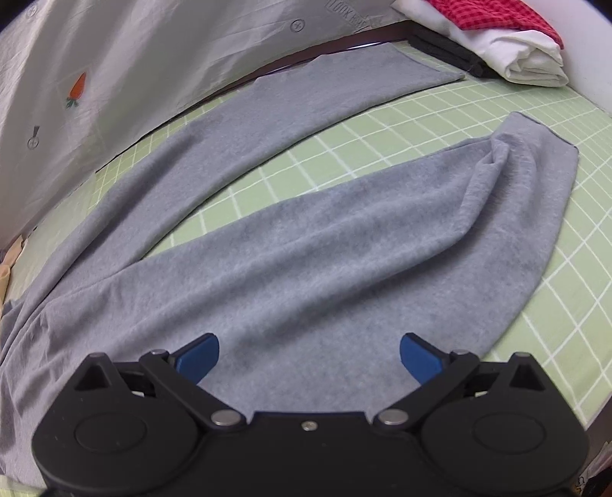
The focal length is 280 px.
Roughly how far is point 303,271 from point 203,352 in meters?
0.117

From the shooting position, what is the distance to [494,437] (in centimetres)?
4.2

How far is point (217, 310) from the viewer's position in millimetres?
214

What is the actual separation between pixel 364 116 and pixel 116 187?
0.352 meters

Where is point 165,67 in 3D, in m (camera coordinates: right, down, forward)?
(-0.274, -0.372, 0.385)

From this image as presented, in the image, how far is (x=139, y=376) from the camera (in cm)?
7.5

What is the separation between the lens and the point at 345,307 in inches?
7.75

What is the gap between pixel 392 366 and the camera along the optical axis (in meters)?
0.171

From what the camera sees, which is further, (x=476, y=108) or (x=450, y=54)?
(x=450, y=54)

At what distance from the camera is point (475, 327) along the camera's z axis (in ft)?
0.554

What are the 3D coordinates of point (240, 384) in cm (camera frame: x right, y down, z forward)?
(-5.0, 8.2, 18.2)

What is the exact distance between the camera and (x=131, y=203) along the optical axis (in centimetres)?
33.5

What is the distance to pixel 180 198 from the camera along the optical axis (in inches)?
12.38

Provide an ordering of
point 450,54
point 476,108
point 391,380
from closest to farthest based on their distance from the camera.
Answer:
point 391,380 < point 476,108 < point 450,54

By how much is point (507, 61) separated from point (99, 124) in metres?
0.737

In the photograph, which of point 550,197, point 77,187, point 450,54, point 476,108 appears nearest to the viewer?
point 550,197

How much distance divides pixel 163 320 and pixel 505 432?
23.9 cm

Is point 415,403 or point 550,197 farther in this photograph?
point 550,197

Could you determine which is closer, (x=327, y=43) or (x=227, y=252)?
(x=227, y=252)

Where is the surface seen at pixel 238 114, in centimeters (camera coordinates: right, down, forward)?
(-11.9, -24.4, 40.4)

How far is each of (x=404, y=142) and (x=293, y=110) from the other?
0.587 ft

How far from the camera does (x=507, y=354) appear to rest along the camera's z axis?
155 mm

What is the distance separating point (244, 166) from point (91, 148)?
420 millimetres
